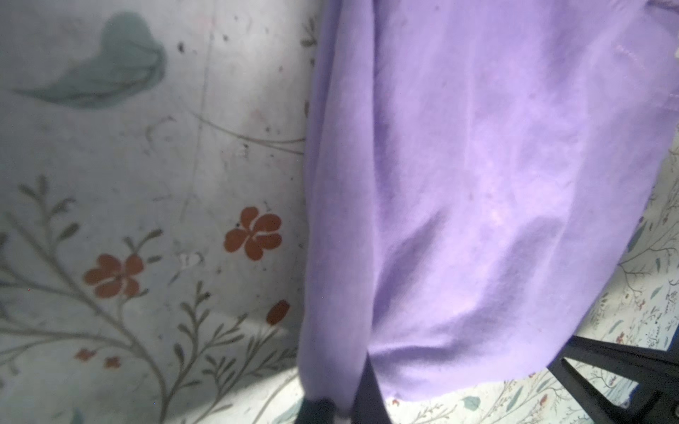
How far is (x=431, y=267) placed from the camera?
82 mm

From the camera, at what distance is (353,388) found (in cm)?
6.7

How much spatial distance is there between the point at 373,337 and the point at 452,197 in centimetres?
5.8

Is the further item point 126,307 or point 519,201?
point 519,201

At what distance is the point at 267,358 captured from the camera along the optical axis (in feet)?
0.29

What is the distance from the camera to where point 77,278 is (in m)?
0.06

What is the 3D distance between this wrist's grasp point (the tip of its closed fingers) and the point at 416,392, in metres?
0.04

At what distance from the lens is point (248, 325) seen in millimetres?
82

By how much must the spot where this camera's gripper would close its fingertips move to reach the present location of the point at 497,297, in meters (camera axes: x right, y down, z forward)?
(0.066, -0.018, 0.004)

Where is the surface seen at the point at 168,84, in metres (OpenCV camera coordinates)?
(-0.043, -0.030, 0.059)

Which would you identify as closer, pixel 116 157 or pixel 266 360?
pixel 116 157

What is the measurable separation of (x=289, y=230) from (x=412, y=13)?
69 millimetres

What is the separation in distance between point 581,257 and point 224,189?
16.6 cm

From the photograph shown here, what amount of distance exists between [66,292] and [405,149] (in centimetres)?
9.7

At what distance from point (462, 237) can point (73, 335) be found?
0.12 metres

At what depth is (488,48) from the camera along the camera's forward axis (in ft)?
0.23

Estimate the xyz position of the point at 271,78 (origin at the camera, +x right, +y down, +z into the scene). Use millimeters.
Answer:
(-19, -35, 68)

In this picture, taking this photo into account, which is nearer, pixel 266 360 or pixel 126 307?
pixel 126 307

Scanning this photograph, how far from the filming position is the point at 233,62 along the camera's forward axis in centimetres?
6.3

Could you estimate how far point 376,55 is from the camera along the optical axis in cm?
6.7

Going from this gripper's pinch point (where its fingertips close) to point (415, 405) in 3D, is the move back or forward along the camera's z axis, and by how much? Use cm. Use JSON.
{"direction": "forward", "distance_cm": 3.9}

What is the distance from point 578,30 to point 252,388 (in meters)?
0.16

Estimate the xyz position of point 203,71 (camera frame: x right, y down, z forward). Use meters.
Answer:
(-0.035, -0.034, 0.061)

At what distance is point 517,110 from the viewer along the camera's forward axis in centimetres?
7.7

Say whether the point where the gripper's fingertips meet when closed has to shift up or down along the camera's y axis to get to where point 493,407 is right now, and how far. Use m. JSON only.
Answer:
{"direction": "down", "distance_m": 0.087}
